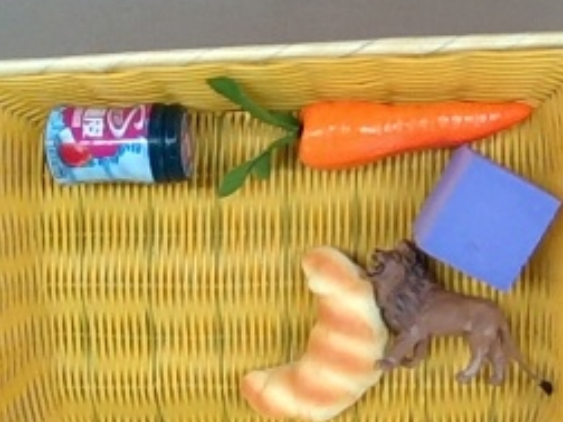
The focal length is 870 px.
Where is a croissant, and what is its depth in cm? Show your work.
Location: (334, 371)
Edge pixels: (292, 416), (363, 272)
Apparent size = √((363 - 292)² + (416 - 272)²) = 161 px
Physical size ≈ 10.2 cm
Distance = focal length × physical size / apparent size = 870 × 10.2 / 161 = 55.1 cm
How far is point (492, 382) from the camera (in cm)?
55.4
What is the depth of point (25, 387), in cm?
55.0
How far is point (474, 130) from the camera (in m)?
0.528
